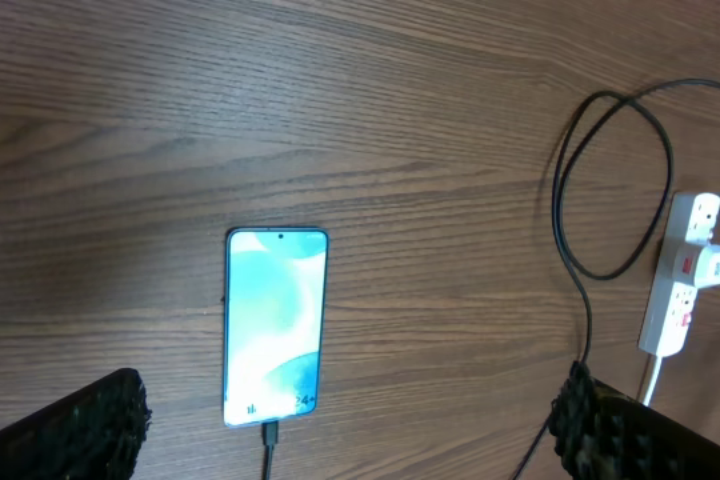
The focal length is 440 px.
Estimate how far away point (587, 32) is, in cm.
40.3
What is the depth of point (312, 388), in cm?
35.7
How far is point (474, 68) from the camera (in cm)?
36.2
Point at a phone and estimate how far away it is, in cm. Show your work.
Pixel: (275, 260)
Edges: (224, 326), (321, 328)
Apparent size = sqrt((321 - 224)**2 + (328 - 326)**2) = 97 px
Real size ~ 7.5 cm
Depth = focal length * real size / apparent size = 440 * 7.5 / 97 = 34.0 cm
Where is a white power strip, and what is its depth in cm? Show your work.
Pixel: (694, 214)
Edges: (658, 356), (699, 193)
Apparent size = sqrt((699 - 658)**2 + (356 - 193)**2) = 168 px
Real size ~ 20.6 cm
Depth = focal length * real size / apparent size = 440 * 20.6 / 168 = 54.0 cm
